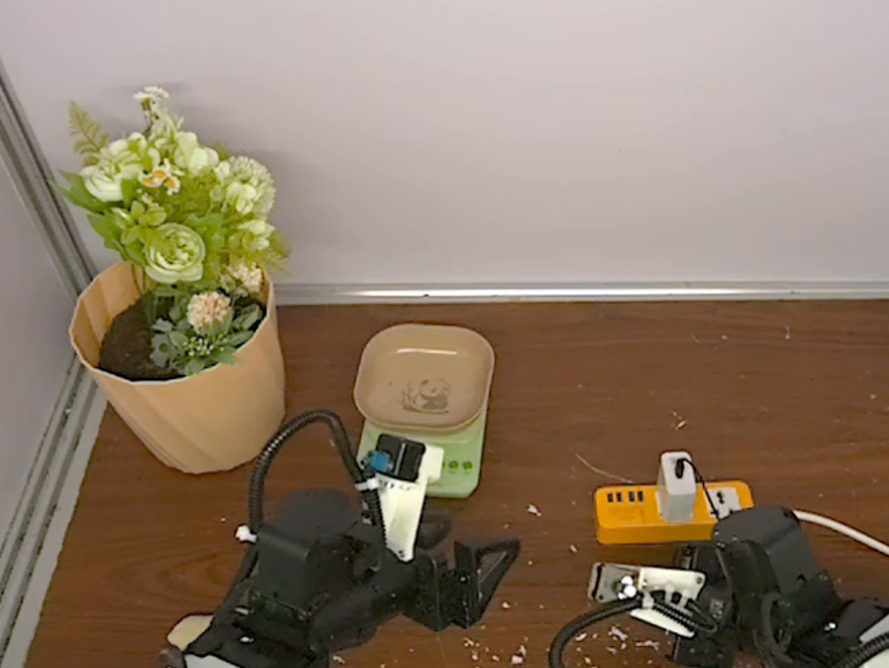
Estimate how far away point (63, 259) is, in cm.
118.3
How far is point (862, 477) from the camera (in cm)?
106.4
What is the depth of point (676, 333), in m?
1.203
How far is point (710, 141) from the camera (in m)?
1.084
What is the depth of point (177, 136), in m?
0.932
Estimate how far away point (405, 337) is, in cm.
110.2
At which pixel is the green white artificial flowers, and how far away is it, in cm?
(193, 227), 91.8 cm
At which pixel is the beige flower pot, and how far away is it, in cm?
(196, 368), 92.1 cm
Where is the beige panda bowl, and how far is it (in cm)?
(410, 378), 110.3 cm
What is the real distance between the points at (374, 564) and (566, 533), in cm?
30.8
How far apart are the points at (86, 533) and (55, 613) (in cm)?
9.3
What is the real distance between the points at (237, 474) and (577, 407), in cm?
38.5
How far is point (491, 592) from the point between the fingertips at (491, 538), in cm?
7.3
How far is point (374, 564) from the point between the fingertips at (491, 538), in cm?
12.8
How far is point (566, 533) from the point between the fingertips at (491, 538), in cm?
18.6
